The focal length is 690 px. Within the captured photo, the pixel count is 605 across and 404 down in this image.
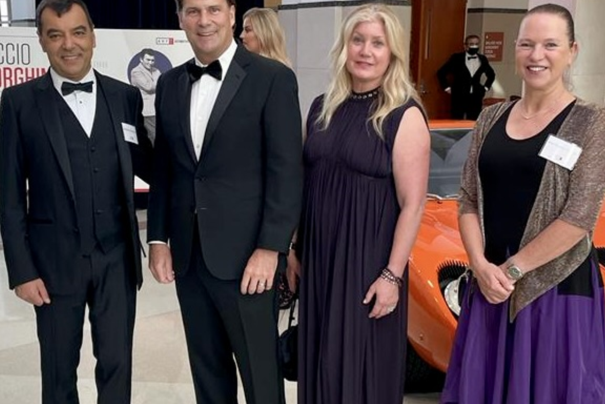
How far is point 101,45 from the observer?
17.5 feet

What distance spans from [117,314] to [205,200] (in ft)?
1.84

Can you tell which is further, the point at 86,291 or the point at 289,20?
the point at 289,20

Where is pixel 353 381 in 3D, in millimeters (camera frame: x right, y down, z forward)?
(152, 535, 2053)

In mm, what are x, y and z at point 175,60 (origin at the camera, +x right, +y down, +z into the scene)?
(-999, -1107, 5376)

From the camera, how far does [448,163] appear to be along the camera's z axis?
11.3ft

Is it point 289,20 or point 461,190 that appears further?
point 289,20

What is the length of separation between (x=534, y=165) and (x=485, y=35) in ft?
29.4

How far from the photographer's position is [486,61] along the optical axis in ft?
30.1

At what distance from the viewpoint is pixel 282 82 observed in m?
2.02

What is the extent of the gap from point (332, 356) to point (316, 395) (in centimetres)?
16

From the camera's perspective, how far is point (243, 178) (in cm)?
203

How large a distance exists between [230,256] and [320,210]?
30 centimetres

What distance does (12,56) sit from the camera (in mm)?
5121

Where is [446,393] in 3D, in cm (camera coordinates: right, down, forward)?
(45, 60, 215)

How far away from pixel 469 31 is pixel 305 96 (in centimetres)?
391

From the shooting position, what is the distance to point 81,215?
6.95ft

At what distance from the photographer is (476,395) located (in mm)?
2069

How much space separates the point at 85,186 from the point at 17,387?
1.48 meters

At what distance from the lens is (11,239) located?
209cm

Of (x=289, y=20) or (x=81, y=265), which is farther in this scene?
(x=289, y=20)
